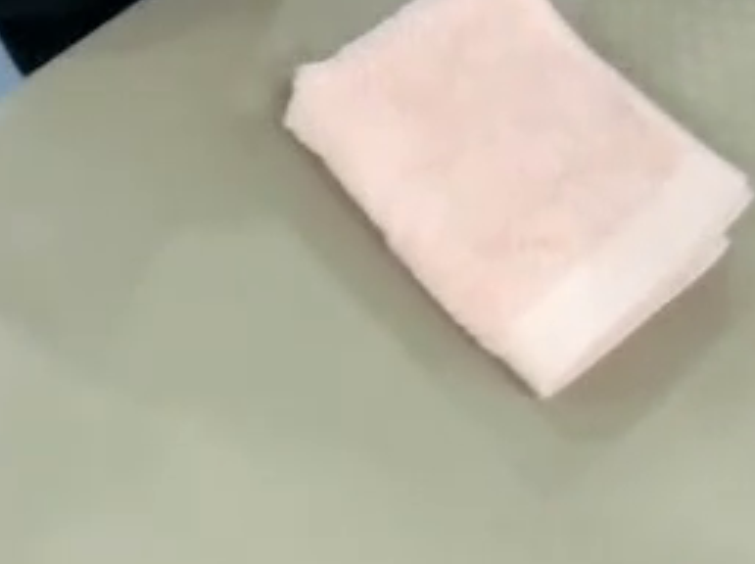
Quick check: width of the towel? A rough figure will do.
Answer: That'd be about 244 millimetres.
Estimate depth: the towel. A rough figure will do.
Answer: Looks like 619 millimetres.
